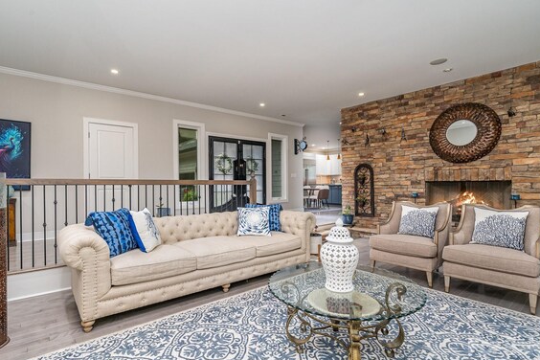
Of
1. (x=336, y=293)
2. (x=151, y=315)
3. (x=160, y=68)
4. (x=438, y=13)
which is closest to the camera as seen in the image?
(x=336, y=293)

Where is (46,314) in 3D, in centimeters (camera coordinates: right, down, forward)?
(-201, 121, 250)

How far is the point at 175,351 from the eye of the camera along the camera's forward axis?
192cm

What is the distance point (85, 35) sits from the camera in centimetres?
331

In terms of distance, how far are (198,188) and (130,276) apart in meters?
3.98

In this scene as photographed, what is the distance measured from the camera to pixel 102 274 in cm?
228

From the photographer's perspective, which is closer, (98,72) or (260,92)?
(98,72)

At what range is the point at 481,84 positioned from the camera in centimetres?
489

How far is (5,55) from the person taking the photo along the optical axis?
3779 mm

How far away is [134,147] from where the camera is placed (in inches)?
216

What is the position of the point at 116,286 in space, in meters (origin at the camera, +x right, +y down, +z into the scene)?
(-1.29, 0.89, 2.36)

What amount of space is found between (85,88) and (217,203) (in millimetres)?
3443

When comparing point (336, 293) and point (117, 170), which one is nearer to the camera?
point (336, 293)

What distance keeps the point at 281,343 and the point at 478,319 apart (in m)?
1.72

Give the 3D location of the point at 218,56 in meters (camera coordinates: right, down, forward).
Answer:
(-0.69, -1.66, 3.93)

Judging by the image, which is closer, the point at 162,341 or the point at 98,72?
the point at 162,341

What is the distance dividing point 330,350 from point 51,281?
9.64 ft

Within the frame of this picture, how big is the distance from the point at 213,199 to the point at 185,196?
692mm

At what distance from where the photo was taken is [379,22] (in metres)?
3.19

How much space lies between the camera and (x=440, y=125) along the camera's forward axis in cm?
531

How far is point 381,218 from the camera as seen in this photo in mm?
6170

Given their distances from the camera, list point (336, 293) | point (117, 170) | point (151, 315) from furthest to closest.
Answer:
1. point (117, 170)
2. point (151, 315)
3. point (336, 293)

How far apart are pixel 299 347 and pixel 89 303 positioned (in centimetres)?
166
